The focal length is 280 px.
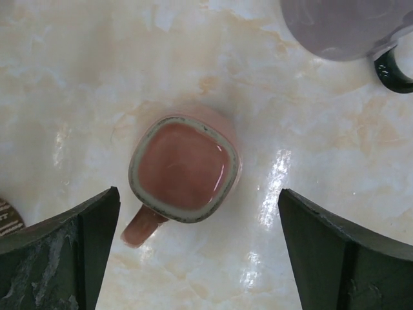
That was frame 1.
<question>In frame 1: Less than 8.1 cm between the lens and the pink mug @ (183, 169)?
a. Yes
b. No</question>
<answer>b</answer>
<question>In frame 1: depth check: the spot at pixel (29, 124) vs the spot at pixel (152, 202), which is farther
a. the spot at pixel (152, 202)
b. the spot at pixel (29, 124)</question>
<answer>b</answer>
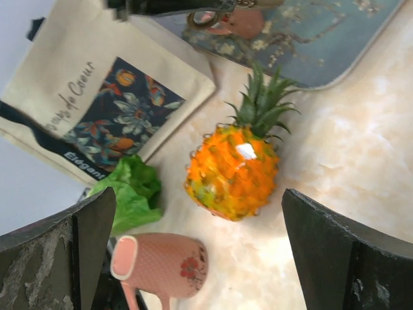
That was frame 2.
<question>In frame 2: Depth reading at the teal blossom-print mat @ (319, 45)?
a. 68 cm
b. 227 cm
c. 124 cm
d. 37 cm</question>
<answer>d</answer>
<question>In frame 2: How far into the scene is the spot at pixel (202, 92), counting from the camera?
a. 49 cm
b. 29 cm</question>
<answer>a</answer>
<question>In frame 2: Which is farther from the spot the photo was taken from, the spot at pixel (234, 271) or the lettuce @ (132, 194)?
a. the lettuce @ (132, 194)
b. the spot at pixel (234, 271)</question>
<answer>a</answer>
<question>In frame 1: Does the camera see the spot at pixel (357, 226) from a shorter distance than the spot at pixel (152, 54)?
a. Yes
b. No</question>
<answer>a</answer>
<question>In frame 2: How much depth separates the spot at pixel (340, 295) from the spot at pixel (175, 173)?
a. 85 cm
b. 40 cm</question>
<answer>b</answer>
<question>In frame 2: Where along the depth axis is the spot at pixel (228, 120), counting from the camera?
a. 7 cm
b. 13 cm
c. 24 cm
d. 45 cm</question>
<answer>d</answer>
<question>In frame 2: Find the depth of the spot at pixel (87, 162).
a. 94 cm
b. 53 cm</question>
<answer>b</answer>
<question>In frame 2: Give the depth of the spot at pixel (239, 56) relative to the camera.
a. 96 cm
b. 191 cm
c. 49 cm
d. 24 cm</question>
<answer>c</answer>
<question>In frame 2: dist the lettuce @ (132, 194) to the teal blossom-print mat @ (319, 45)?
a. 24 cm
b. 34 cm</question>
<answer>b</answer>
